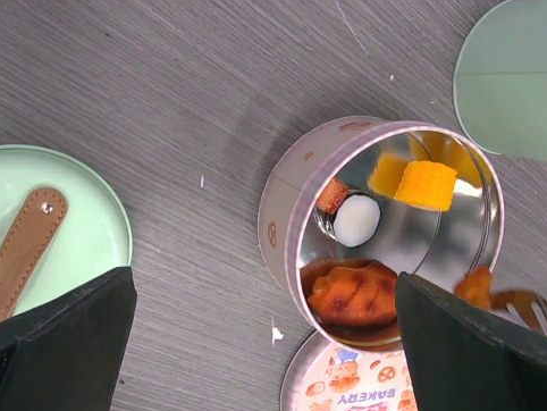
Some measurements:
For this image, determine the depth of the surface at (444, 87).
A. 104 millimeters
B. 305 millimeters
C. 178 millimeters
B
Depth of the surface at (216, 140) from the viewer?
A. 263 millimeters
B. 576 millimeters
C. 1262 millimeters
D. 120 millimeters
A
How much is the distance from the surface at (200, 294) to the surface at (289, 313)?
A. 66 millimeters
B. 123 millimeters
A
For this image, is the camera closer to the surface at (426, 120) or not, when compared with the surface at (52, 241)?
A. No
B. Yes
A
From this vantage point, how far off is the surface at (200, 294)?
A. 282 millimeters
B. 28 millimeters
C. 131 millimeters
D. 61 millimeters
A
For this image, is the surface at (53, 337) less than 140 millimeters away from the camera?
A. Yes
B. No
A
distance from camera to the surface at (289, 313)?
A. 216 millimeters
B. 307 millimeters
B
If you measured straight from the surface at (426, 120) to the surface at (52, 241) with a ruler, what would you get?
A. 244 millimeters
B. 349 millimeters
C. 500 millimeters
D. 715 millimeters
A
